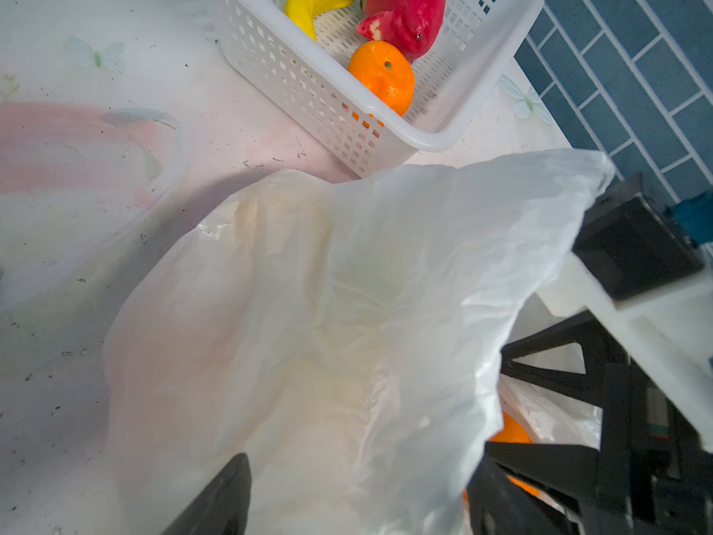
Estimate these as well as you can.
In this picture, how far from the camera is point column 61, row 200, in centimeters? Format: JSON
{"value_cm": 22.7}
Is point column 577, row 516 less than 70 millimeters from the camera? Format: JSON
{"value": false}
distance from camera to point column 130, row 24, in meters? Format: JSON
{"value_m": 0.297}
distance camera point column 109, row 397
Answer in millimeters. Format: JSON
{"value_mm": 195}
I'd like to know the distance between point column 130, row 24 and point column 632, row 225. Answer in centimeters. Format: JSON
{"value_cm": 41.2}
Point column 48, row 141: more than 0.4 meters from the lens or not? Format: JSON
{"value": false}
